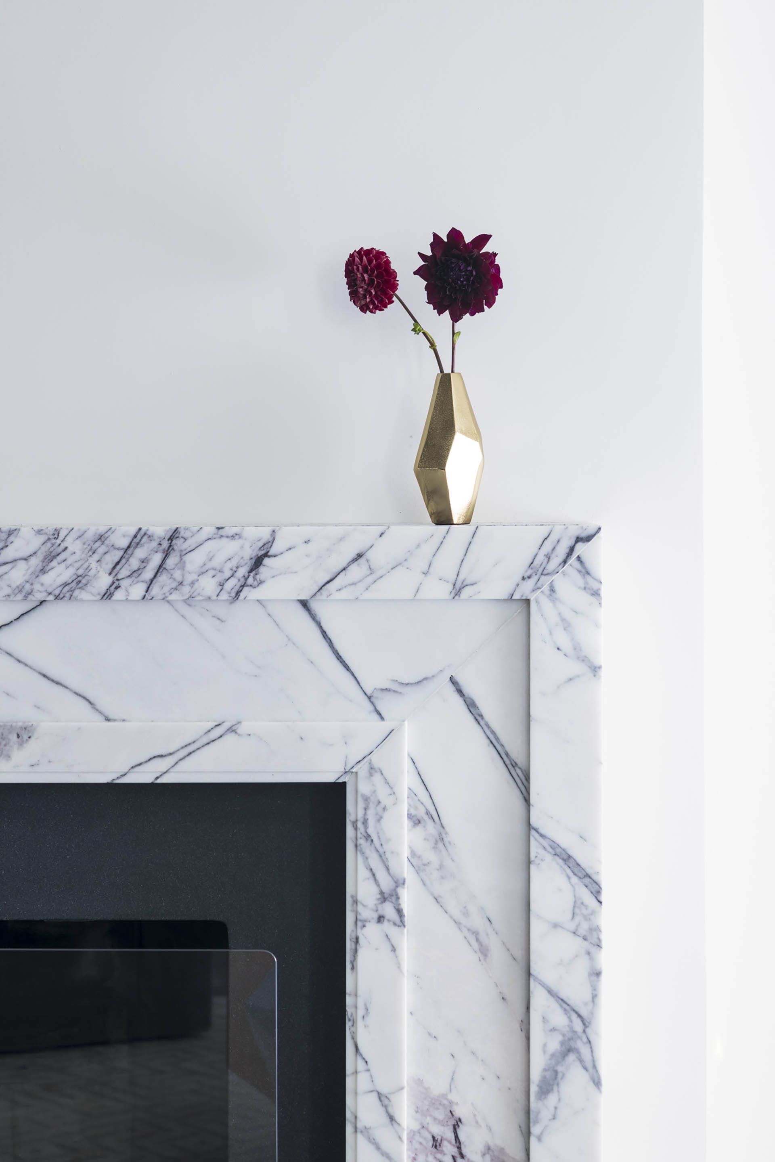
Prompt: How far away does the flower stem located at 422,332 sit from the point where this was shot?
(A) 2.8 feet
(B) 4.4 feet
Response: B

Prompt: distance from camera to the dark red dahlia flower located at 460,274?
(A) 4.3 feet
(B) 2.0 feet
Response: A

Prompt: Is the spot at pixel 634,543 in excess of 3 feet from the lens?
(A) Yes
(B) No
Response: A

